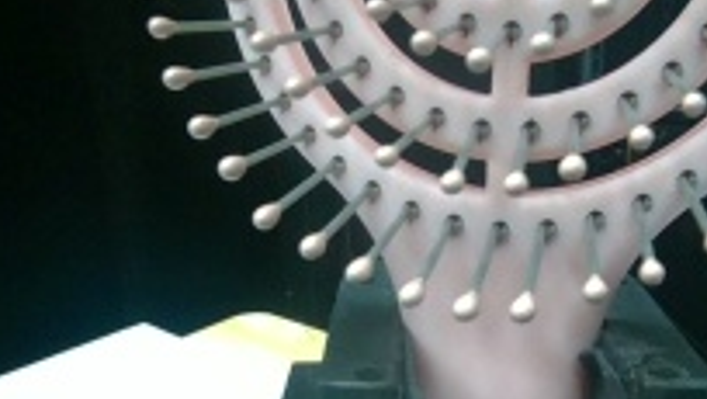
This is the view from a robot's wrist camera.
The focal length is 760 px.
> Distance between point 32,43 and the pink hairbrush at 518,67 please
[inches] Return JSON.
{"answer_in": 41.9}
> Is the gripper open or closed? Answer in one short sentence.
It looks partly closed, with its dark jaws on either side of an object.
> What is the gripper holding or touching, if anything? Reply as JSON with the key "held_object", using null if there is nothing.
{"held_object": "pale pink hairbrush"}
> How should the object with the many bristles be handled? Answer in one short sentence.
Hold it by its solid handle or frame and avoid bending the thin bristles.
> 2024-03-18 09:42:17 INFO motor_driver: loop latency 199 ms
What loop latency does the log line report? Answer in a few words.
199 ms
